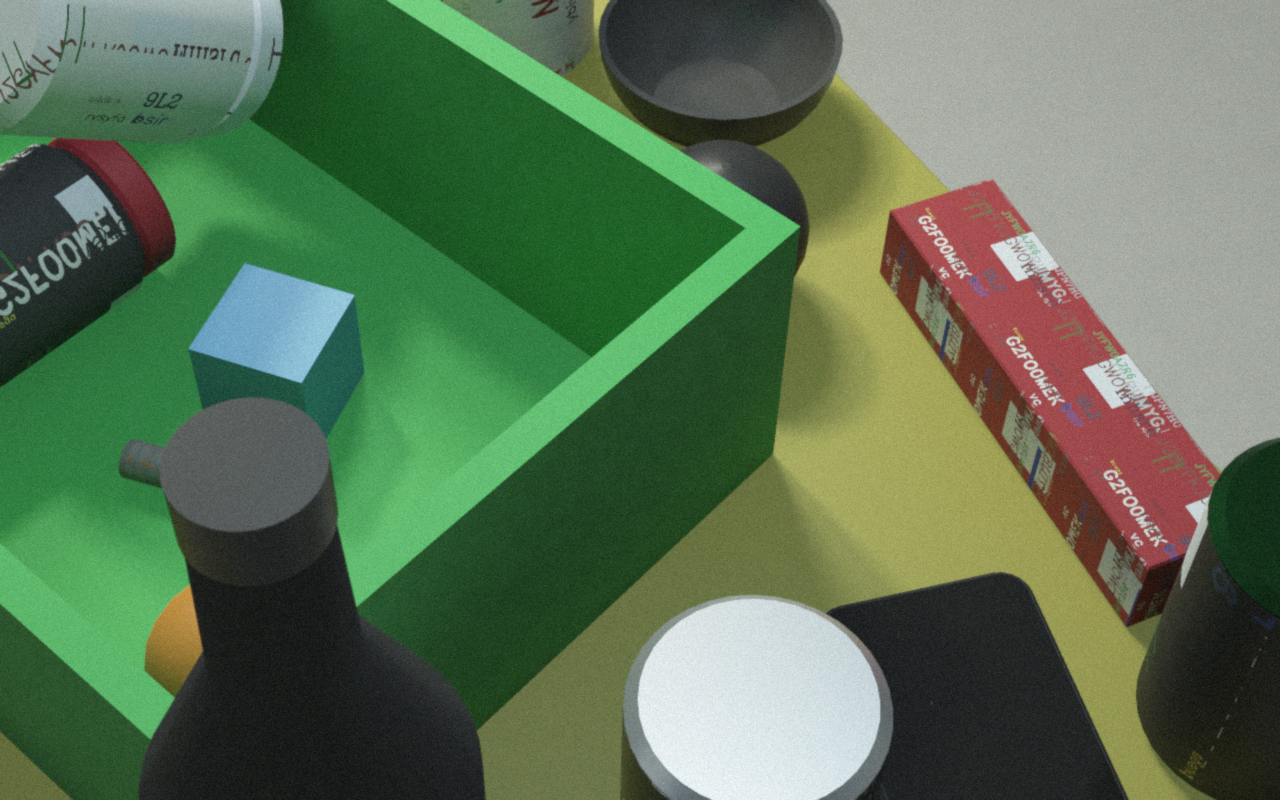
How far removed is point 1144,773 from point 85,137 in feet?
1.386

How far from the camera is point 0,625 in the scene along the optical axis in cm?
57.4

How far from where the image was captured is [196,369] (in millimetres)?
720

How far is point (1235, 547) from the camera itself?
23.25 inches

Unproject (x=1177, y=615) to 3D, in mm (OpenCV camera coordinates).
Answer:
(166, 67, 631)

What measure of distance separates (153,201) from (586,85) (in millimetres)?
206

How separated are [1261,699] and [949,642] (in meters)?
0.113

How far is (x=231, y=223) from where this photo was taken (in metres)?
0.810

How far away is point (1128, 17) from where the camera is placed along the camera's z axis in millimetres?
2002

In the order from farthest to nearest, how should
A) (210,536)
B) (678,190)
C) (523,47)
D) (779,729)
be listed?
(523,47) > (678,190) > (779,729) > (210,536)

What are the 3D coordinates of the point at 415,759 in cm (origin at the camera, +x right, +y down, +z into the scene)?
(-4.7, 7.5, 42.8)

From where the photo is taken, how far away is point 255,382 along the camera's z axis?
0.713 m

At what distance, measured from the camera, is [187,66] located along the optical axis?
71.1 centimetres

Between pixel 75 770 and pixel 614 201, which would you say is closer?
pixel 75 770

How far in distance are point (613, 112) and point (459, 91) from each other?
0.221 feet

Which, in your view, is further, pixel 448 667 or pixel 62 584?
pixel 62 584

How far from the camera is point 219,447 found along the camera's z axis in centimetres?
36.6
